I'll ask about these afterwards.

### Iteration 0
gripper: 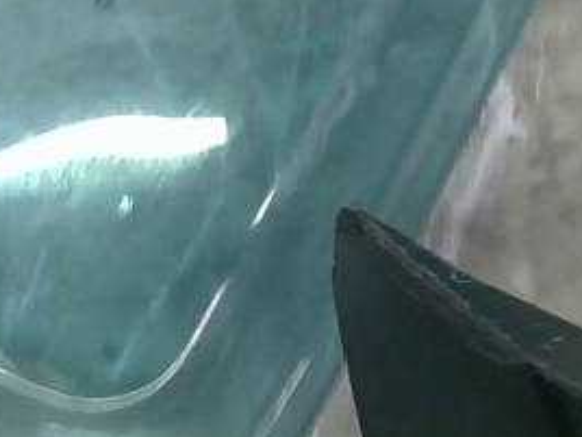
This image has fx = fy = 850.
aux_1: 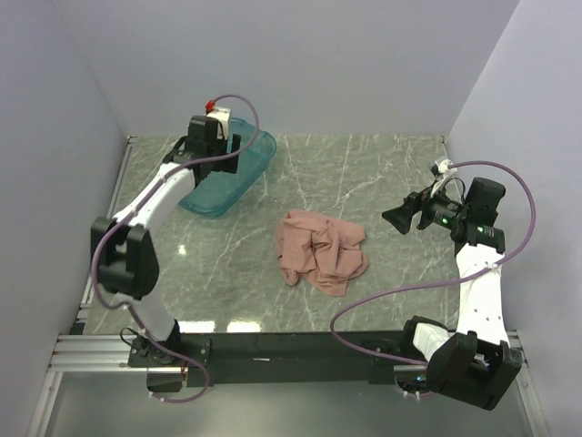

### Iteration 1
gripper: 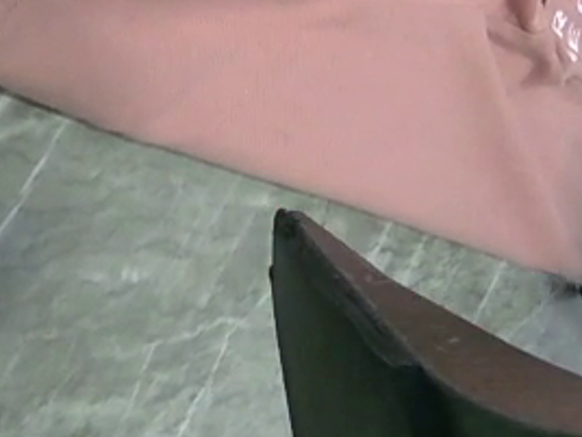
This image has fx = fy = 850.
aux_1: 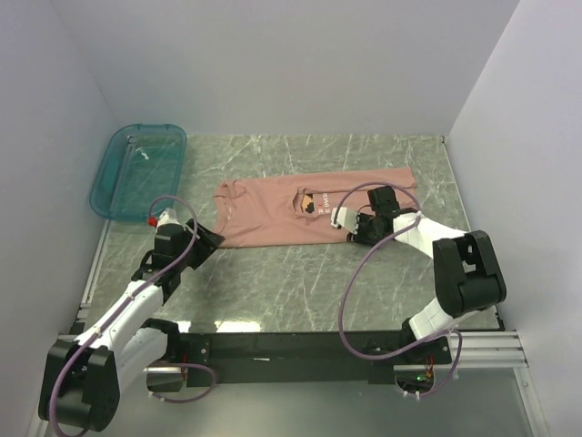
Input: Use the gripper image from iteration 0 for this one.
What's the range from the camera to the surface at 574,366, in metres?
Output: 0.089 m
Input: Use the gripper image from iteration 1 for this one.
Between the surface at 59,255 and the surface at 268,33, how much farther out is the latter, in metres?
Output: 0.039 m
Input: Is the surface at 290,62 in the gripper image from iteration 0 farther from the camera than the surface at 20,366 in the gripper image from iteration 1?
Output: yes
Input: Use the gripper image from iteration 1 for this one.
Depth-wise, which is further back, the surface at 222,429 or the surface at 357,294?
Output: the surface at 222,429
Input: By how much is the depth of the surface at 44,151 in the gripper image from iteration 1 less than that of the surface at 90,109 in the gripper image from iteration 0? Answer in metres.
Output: 0.107 m
